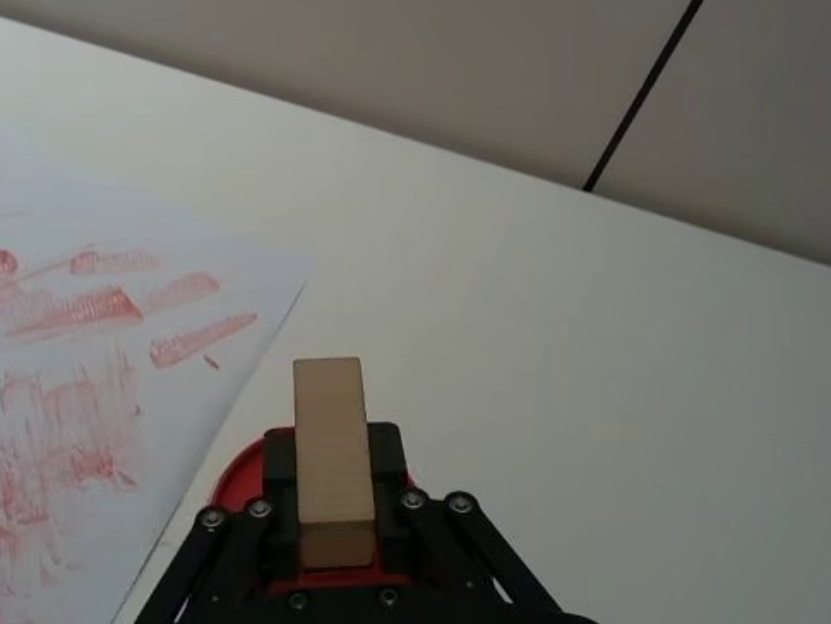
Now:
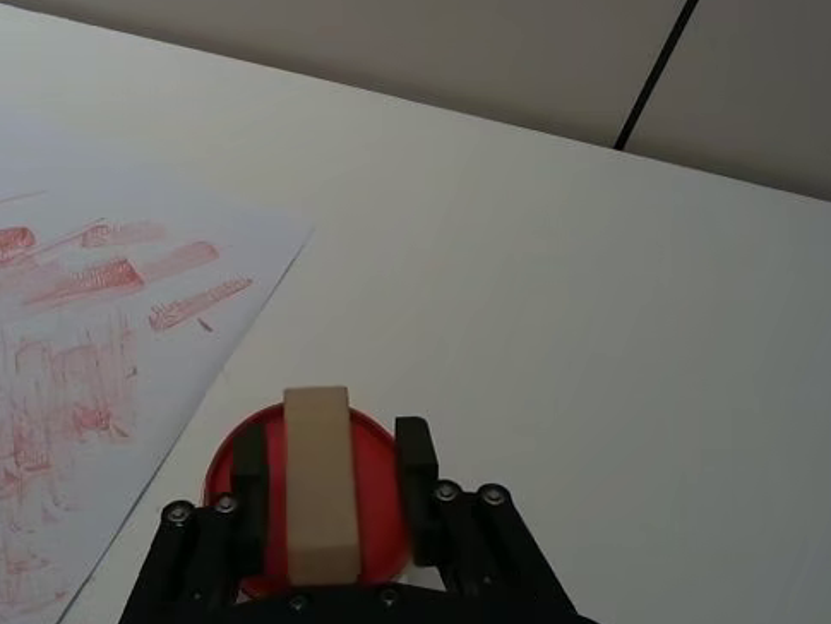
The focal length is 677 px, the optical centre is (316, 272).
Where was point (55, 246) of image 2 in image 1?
[41, 272]
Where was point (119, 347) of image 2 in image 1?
[118, 384]
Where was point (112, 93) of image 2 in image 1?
[93, 112]
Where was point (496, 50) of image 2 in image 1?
[486, 94]
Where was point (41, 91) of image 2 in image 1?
[16, 105]
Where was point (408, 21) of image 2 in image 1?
[402, 60]
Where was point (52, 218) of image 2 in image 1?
[36, 242]
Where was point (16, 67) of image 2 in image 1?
out of view
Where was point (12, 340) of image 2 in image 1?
out of view
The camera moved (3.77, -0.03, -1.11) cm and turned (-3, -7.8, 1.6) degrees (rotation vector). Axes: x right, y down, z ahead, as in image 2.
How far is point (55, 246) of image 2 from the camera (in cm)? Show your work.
In image 1: (41, 272)
Lens distortion: small
Without the rotation = (41, 272) rotated by (3, 7.8, -1.6) degrees = (143, 243)
Disparity in x = 143 - 55 = 88 px
Pixels from centre = 143 - 316 = -173 px
Depth = (focal length * move right - pixels from centre * move ahead) / disparity = (677 * 3.77 - (-173) * (-1.11)) / 88 = (2552.29 - 192.03) / 88 = 2360.26 / 88 = 26.8 cm
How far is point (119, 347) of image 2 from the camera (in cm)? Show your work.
In image 1: (118, 384)
Lens distortion: small
Without the rotation = (118, 384) rotated by (3, 7.8, -1.6) degrees = (218, 349)
Disparity in x = 218 - 119 = 99 px
Pixels from centre = 218 - 316 = -98 px
Depth = (focal length * move right - pixels from centre * move ahead) / disparity = (677 * 3.77 - (-98) * (-1.11)) / 99 = (2552.29 - 108.78) / 99 = 2443.51 / 99 = 24.7 cm
